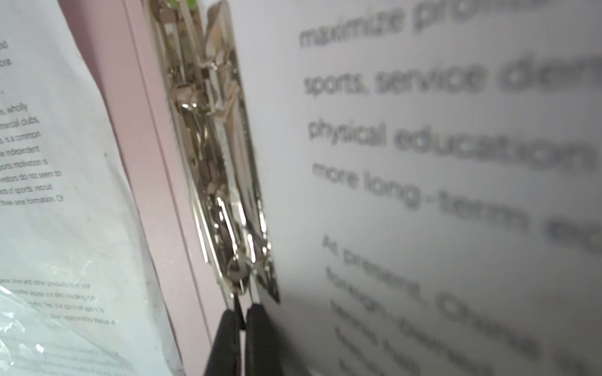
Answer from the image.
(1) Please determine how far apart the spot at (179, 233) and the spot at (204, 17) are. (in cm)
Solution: 7.8 cm
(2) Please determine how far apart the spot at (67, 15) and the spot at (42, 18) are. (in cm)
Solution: 1.1 cm
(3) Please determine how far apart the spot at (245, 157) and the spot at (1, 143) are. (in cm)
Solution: 11.4 cm
